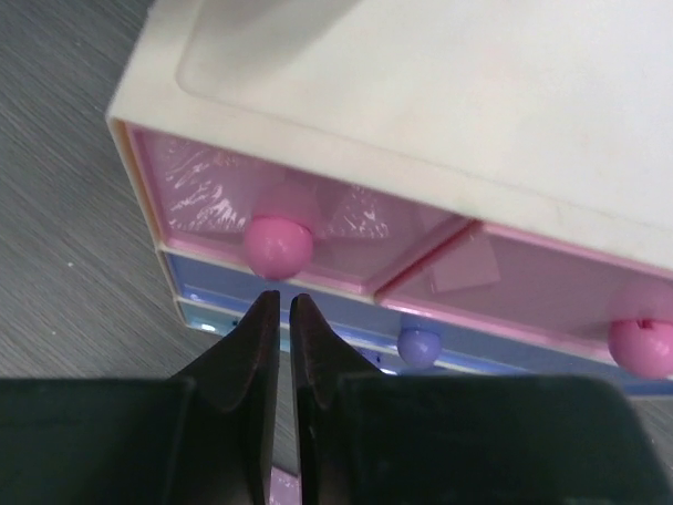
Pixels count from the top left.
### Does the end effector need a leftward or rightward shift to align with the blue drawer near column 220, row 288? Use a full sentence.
The blue drawer near column 220, row 288 is positioned to the gripper's left.

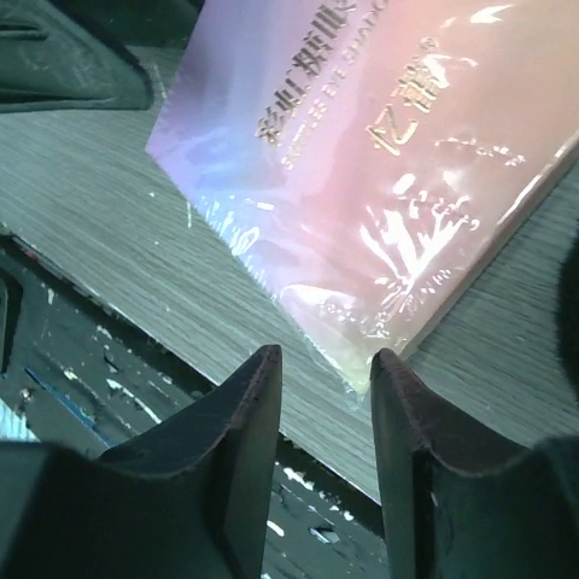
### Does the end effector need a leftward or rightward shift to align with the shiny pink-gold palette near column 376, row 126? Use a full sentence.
The shiny pink-gold palette near column 376, row 126 is positioned to the gripper's right.

